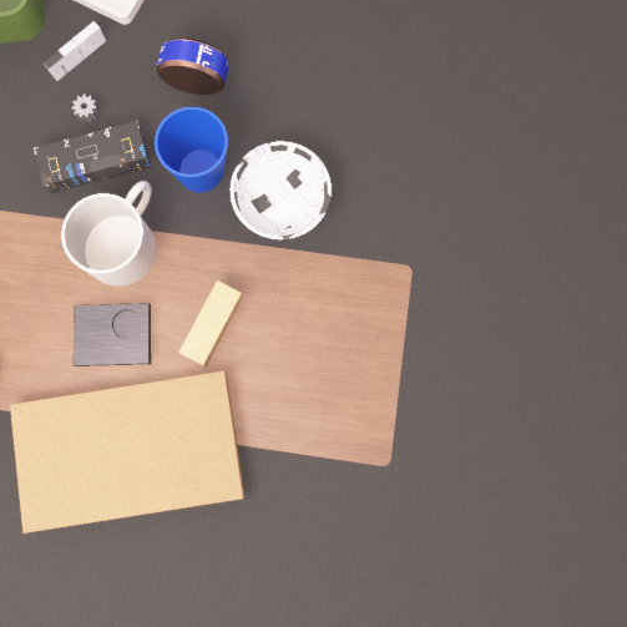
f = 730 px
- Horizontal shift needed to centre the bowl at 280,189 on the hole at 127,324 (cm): 24.1
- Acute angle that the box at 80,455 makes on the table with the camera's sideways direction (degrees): 9
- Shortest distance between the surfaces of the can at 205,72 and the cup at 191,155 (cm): 5.8
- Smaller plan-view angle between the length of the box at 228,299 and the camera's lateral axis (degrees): 63
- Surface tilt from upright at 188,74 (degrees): 0
